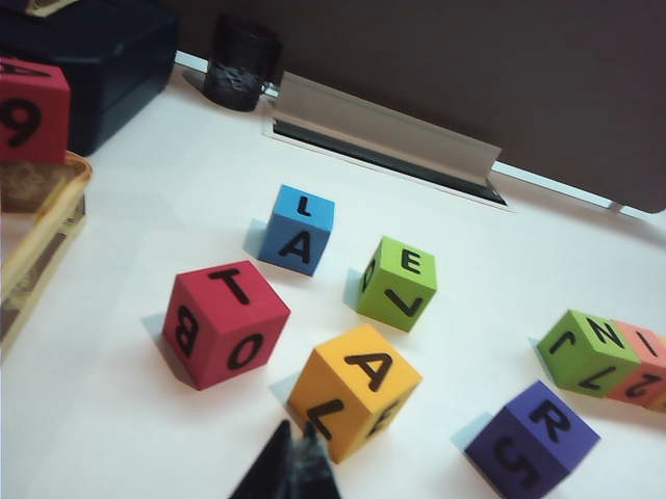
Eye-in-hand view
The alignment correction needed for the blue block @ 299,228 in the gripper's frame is 0.028 m to the left and 0.090 m down.
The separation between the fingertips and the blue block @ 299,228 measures 0.294 m.
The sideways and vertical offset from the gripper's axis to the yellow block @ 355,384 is 0.016 m to the right and 0.114 m down.
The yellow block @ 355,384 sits 0.174 m from the gripper's fingertips.
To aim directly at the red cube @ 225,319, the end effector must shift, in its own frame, down.
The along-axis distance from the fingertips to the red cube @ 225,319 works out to 0.147 m.
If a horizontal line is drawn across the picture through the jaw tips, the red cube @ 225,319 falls above it.
